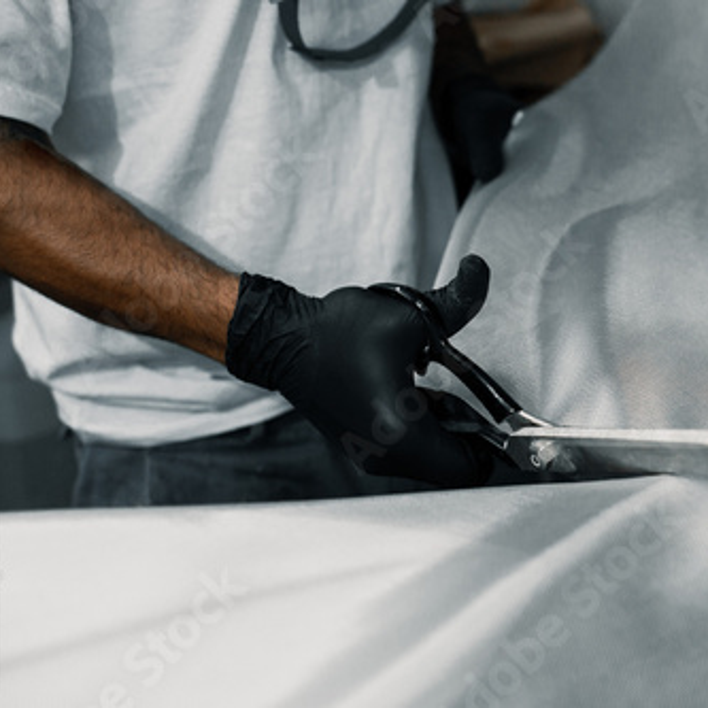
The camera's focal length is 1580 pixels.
Give me the depth of the black pants. (in m)
About 1.120 meters.

